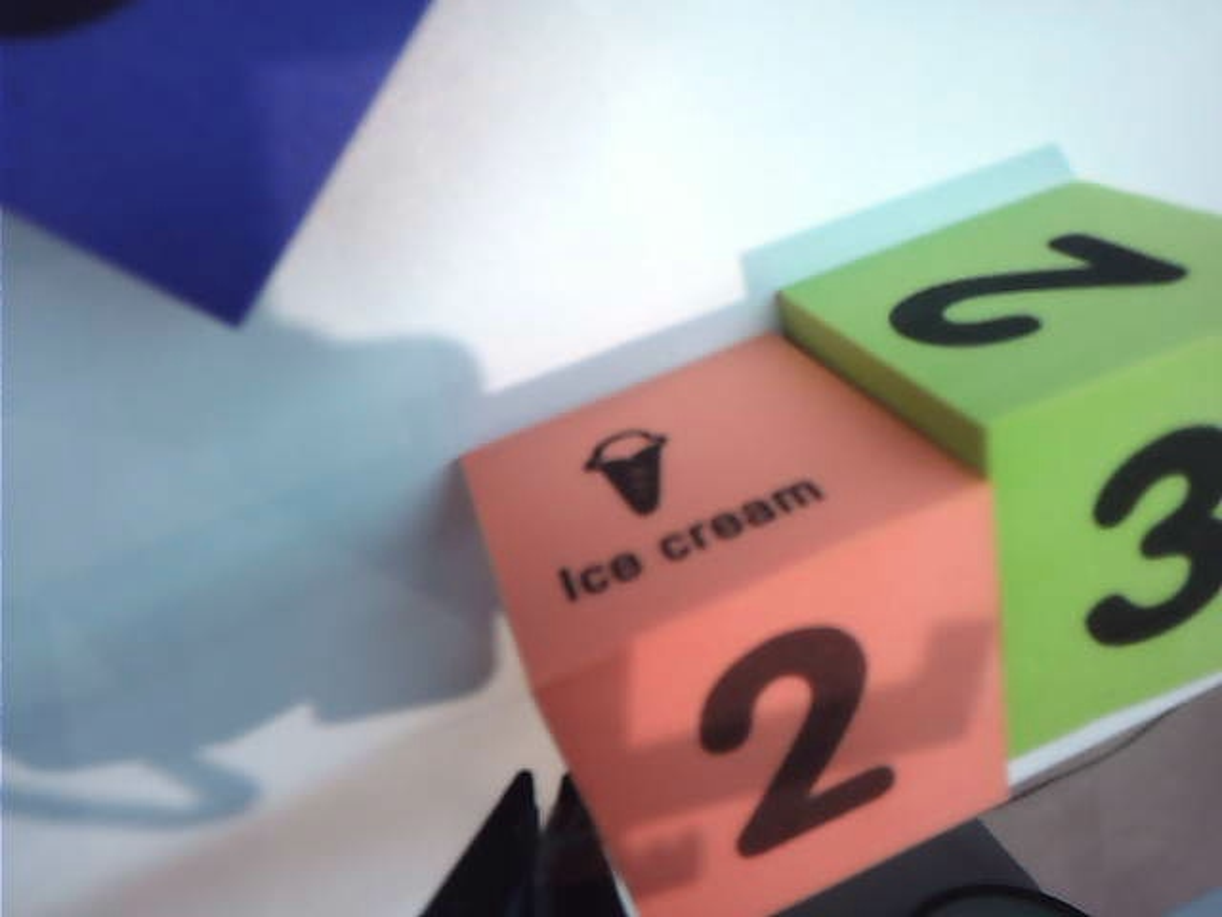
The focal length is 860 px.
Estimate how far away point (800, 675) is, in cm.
9.1
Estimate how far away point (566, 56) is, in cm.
10.5
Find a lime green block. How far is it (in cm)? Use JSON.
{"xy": [1041, 333], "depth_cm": 9.5}
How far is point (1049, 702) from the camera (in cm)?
10.7
